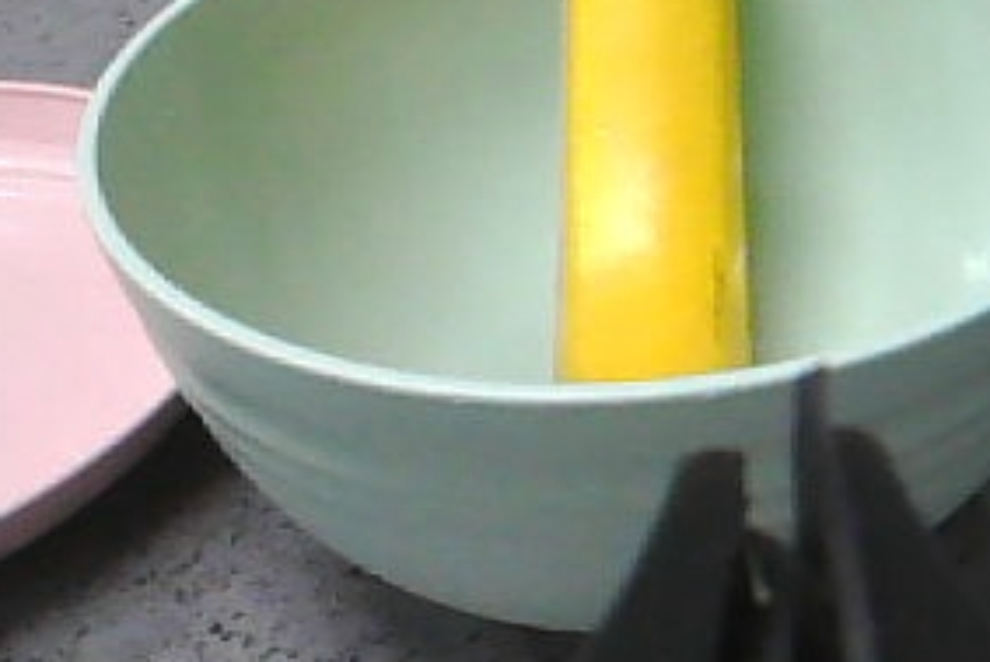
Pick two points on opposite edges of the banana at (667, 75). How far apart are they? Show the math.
Actual size ~ 3.8 cm
Edge pixels: (564, 75), (739, 75)
Size in the image = 739 - 564 = 175 px
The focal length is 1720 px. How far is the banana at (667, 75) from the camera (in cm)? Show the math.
Depth = focal length * actual size / size in the image = 1720 * 3.8 / 175 = 37.3 cm
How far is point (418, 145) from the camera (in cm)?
40.7
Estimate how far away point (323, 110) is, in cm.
38.8
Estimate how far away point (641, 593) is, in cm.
9.2
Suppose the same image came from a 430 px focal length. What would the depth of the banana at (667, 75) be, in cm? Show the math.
Depth = focal length * actual size / size in the image = 430 * 3.8 / 175 = 9.3 cm
